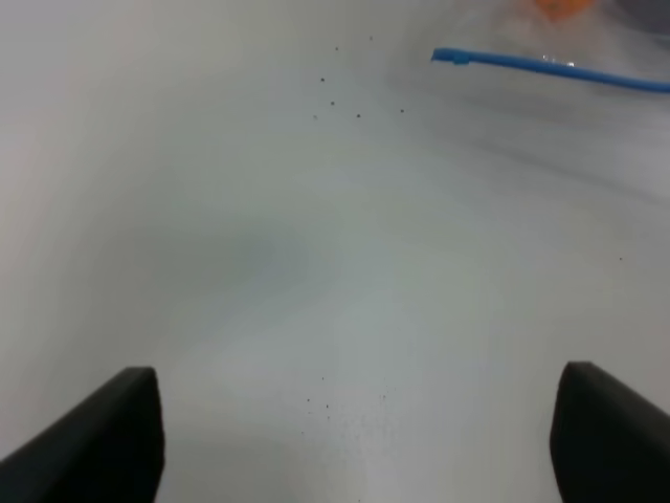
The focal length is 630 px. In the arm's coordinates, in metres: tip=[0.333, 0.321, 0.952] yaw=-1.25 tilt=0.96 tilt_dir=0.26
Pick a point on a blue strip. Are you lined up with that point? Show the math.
Blue strip: pixel (459, 57)
Where the gripper would land if lowered vertically: below the picture
Offset right in the picture ≈ 0.114 m
Offset up in the picture ≈ 0.370 m
Picture right, in the arm's axes = (cos(yaw), sin(yaw)) = (cos(-1.25), sin(-1.25)) = (0.315, -0.949)
Picture up, in the arm's axes = (-sin(yaw), cos(yaw)) = (0.949, 0.315)
Move = offset right × picture right + offset up × picture up = 0.114 × (0.315, -0.949) + 0.370 × (0.949, 0.315) = (0.387, 0.008) m
New position = tip + move = (0.333, 0.321) + (0.387, 0.008) = (0.720, 0.329) m
Length of the move = √(0.387² + 0.008²) = 0.387 m
Lined up (within 0.02 m)? 0.387 ≥ 0.02, so no
